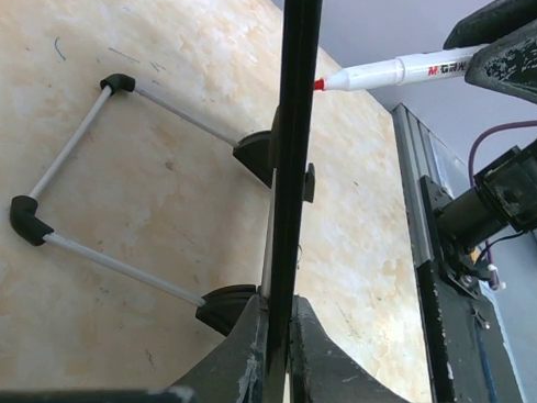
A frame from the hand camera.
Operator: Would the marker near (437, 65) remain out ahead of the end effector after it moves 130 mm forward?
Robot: No
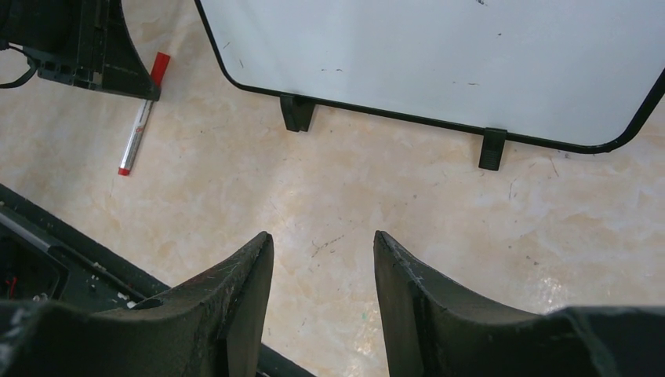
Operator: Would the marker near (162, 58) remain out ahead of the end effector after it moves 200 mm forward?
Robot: Yes
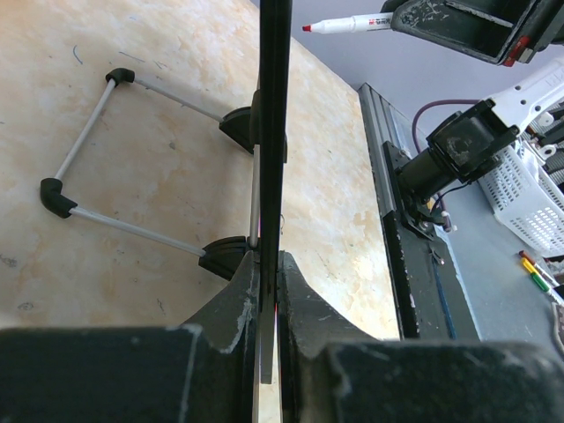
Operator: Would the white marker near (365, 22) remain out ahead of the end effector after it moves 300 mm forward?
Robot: No
